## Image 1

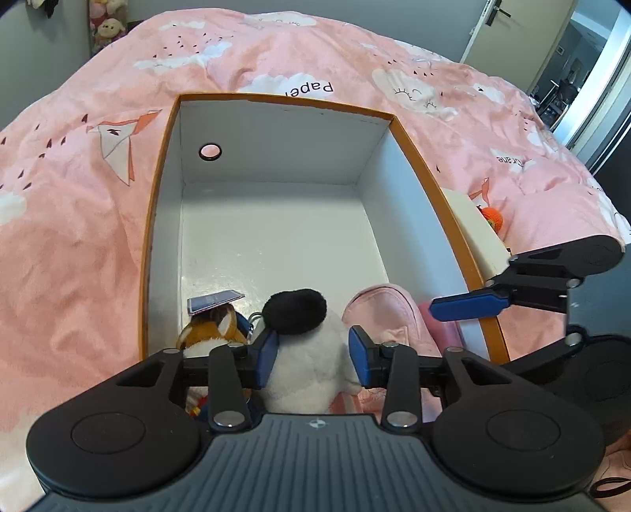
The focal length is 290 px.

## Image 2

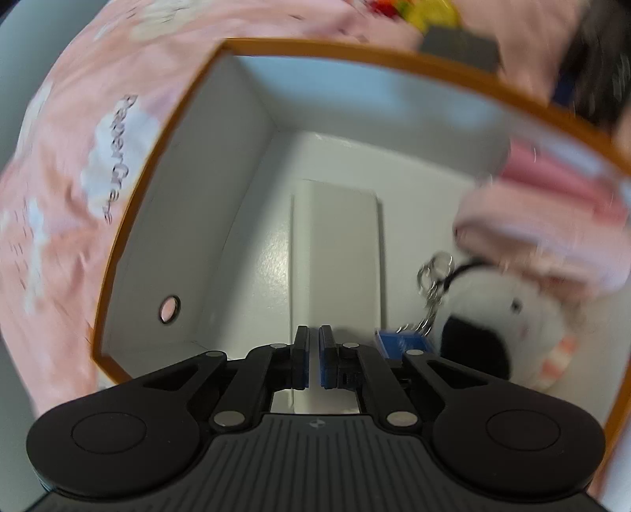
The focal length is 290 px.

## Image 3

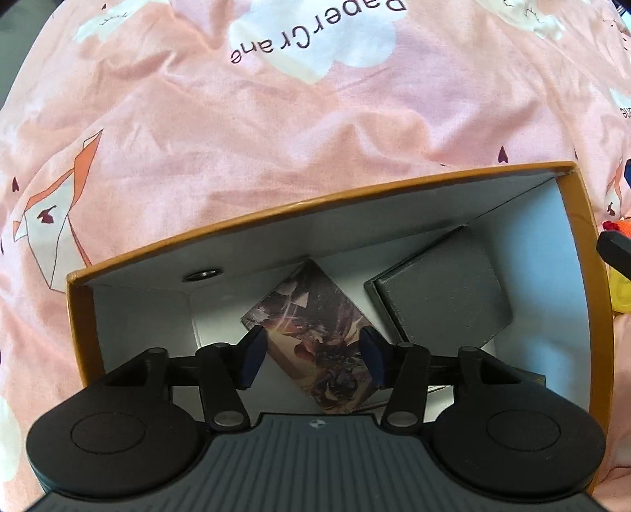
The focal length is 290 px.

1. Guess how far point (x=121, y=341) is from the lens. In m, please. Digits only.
0.103
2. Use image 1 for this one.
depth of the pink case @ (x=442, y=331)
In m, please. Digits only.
0.201
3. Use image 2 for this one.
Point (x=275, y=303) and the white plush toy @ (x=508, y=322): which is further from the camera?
point (x=275, y=303)
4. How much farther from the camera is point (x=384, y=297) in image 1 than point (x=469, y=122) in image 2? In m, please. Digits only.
0.071
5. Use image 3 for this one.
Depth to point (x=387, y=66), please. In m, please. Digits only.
0.187
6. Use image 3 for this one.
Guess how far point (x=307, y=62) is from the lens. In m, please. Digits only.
0.206
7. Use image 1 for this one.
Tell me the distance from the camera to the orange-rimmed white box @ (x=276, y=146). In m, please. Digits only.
0.277
